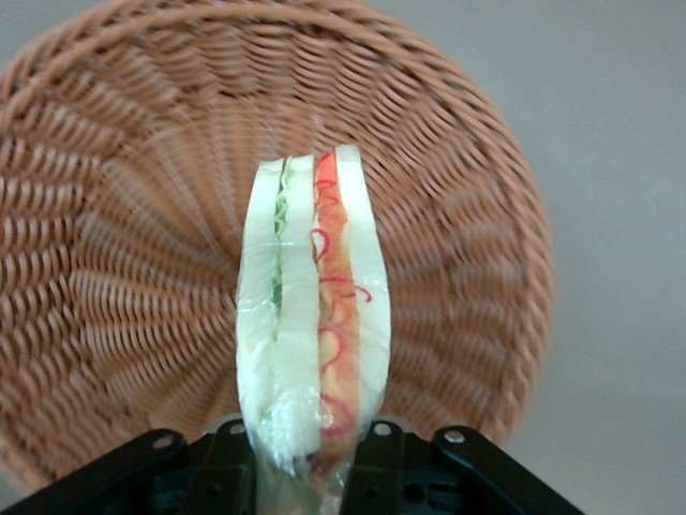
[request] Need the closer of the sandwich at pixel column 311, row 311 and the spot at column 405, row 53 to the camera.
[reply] sandwich at pixel column 311, row 311
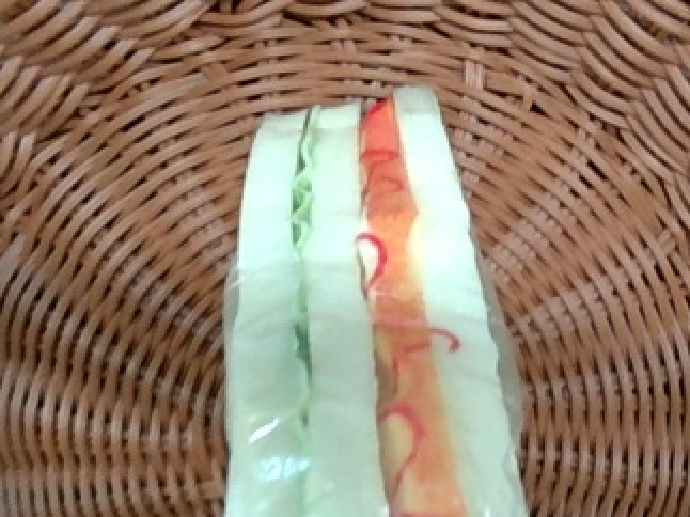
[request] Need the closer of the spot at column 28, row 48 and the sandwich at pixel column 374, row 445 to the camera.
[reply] sandwich at pixel column 374, row 445
